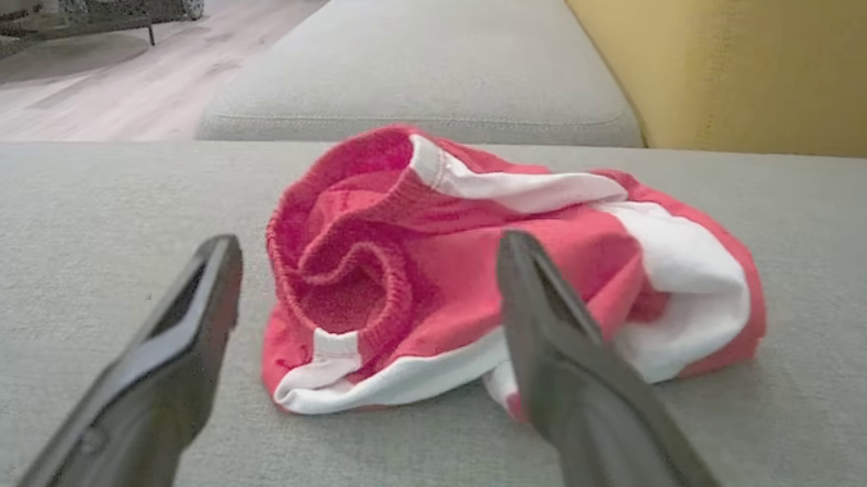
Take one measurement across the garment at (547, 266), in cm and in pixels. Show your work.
Real size ≈ 21.2 cm
Edge pixels: (273, 270), (753, 264)
Size in pixels = √((753 - 273)² + (270 - 264)²) = 480 px
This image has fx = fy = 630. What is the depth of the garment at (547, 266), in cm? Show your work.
Distance = focal length · real size / size in pixels = 630 · 21.2 / 480 = 27.8 cm
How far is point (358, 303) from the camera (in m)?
0.30
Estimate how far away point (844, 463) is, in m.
0.25
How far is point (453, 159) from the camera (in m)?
0.30
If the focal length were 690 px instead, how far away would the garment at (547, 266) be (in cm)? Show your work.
Distance = focal length · real size / size in pixels = 690 · 21.2 / 480 = 30.5 cm
